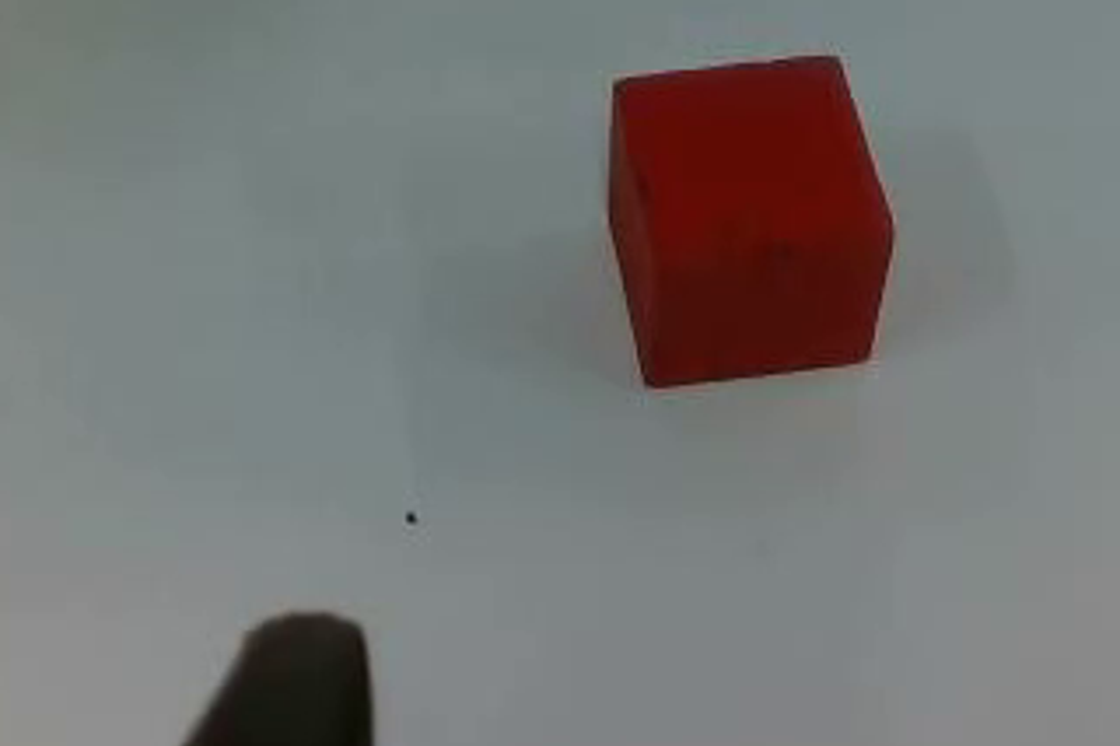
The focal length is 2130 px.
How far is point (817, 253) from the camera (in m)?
0.428
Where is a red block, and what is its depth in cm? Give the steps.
Position in the image: (747, 218)
Edge pixels: (733, 63), (770, 376)
Size in the image = √((770 − 733)² + (376 − 63)²) = 315 px
Actual size ≈ 6.8 cm
Depth = focal length × actual size ÷ size in the image = 2130 × 6.8 ÷ 315 = 46.0 cm
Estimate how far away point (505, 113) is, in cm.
51.7
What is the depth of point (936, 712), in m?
0.412
